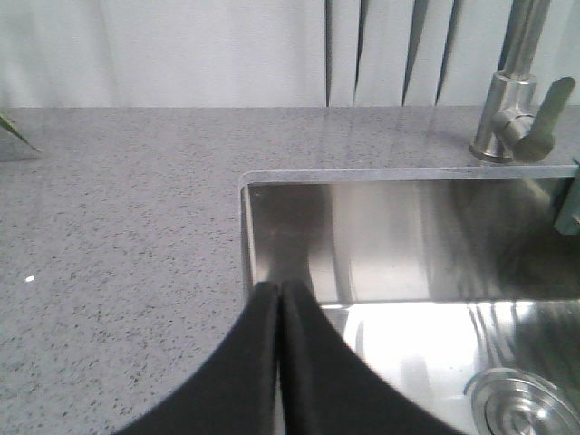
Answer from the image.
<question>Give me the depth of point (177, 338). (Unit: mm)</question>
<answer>290 mm</answer>
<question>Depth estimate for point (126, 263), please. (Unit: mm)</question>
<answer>349 mm</answer>
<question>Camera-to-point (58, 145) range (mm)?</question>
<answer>513 mm</answer>
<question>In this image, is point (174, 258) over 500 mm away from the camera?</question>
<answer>no</answer>
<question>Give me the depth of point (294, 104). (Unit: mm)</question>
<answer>615 mm</answer>
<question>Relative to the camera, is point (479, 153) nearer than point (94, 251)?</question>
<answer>no</answer>
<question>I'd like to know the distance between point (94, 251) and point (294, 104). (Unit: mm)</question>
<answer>352 mm</answer>
